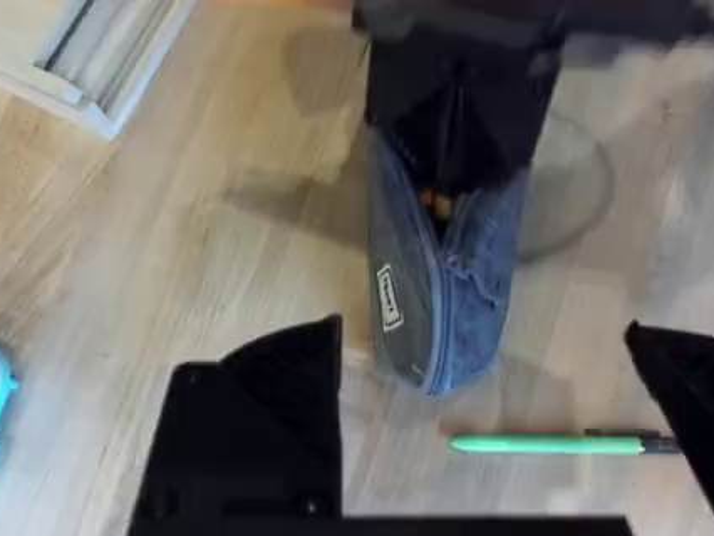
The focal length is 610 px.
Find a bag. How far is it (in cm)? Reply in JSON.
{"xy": [441, 275], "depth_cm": 31.2}
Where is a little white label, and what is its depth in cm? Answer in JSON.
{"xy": [386, 283], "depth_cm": 34.7}
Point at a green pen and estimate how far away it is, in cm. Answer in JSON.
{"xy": [602, 443], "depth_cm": 37.4}
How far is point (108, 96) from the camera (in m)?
0.42
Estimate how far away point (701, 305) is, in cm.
39.4
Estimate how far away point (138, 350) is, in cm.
40.6
